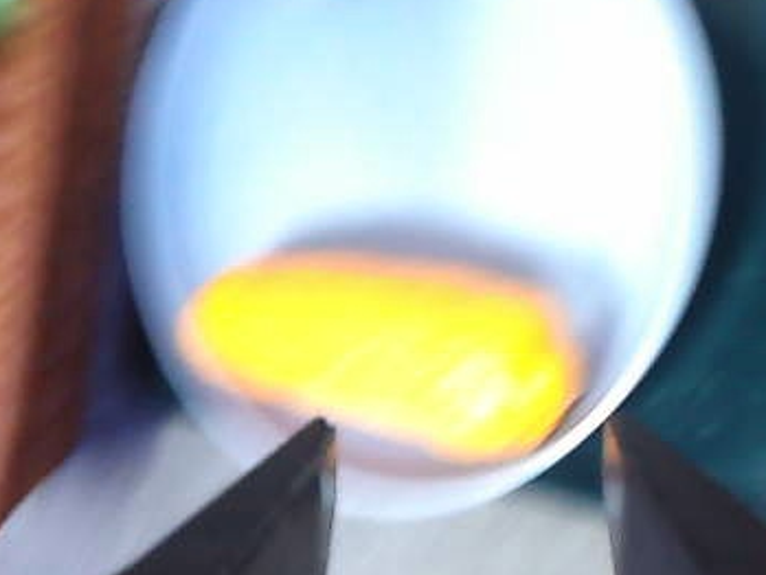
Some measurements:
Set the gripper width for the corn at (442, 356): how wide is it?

4.8 centimeters

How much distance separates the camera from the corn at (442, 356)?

25.2 centimeters

